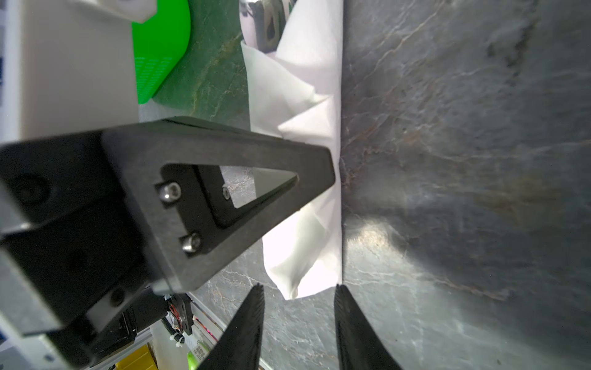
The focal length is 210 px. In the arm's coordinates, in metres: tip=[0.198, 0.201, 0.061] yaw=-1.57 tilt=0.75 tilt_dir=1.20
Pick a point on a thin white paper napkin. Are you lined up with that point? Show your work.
Thin white paper napkin: at (294, 77)
Going straight down, the gripper lands at: (344, 252)
Error right in the image ≈ -0.016 m
Error up in the image ≈ 0.091 m
Image right, in the arm's axes = (cos(yaw), sin(yaw)) = (cos(-1.57), sin(-1.57)) = (0.001, -1.000)
Image up, in the arm's axes = (-sin(yaw), cos(yaw)) = (1.000, 0.001)
Move = error right × image right + error up × image up = -0.016 × (0.001, -1.000) + 0.091 × (1.000, 0.001) = (0.091, 0.016) m
Target = tip + move = (0.198, 0.201) + (0.091, 0.016) = (0.289, 0.217) m
Length of the move = √(0.091² + 0.016²) = 0.092 m
Lined up (within 0.02 m)? 0.092 ≥ 0.02, so no
